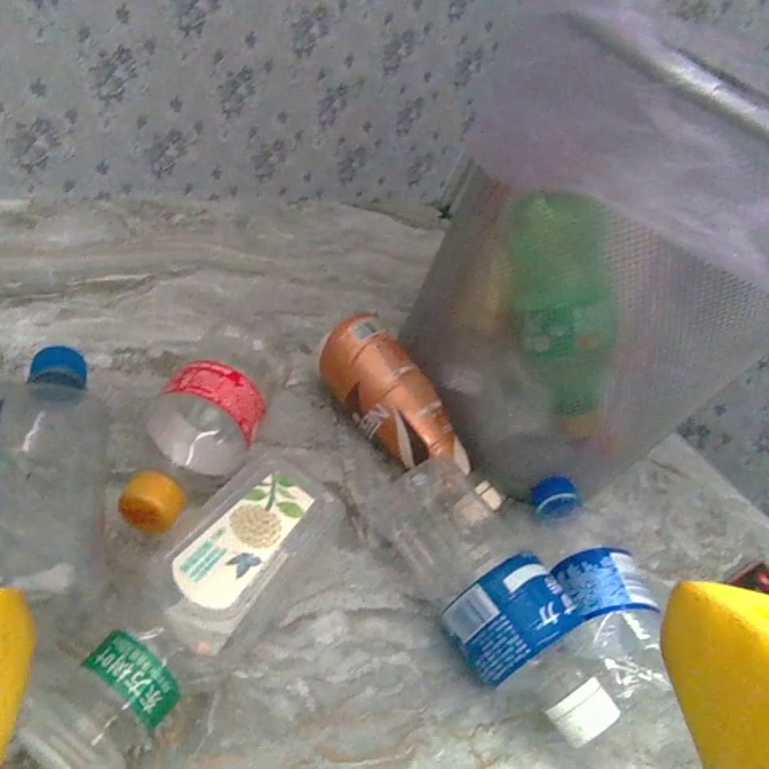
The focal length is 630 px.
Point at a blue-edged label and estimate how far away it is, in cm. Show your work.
Pixel: (513, 612)
Opposite edges: (461, 652), (557, 581)
Apparent size = sqrt((557 - 461)^2 + (652 - 581)^2) = 119 px
True size: about 6.2 cm
Depth = focal length * true size / apparent size = 630 * 6.2 / 119 = 32.8 cm
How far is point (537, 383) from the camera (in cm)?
39.8
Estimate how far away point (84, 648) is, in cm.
28.5
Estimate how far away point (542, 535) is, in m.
0.445
